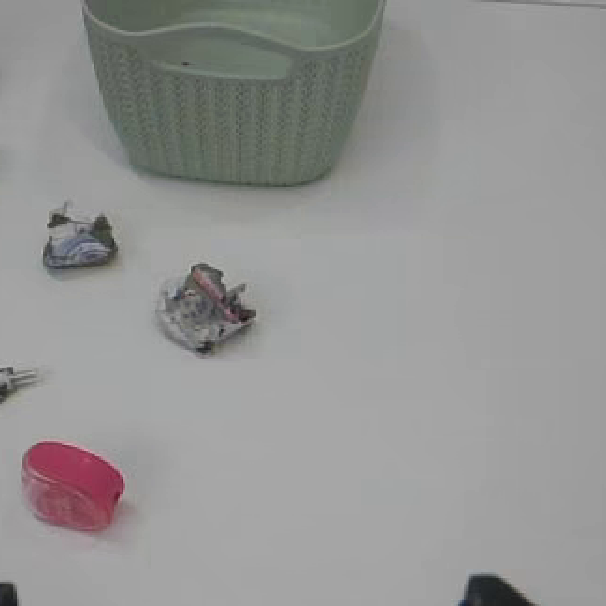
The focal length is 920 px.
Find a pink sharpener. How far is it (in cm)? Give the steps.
Position in the image: (75, 483)
Edge pixels: (20, 470), (118, 503)
Apparent span = sqrt((118 - 20)**2 + (503 - 470)**2) = 103 px
Real span ~ 4.0 cm
Distance from the camera = focal length * real span / apparent span = 920 * 4.0 / 103 = 35.7 cm
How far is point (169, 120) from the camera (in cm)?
49.7
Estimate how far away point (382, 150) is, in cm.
53.9
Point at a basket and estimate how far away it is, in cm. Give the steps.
Position in the image: (236, 88)
Edge pixels: (101, 93), (363, 93)
Apparent span = 363 - 101 = 262 px
Real span ~ 14.0 cm
Distance from the camera = focal length * real span / apparent span = 920 * 14.0 / 262 = 49.2 cm
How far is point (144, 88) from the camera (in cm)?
48.7
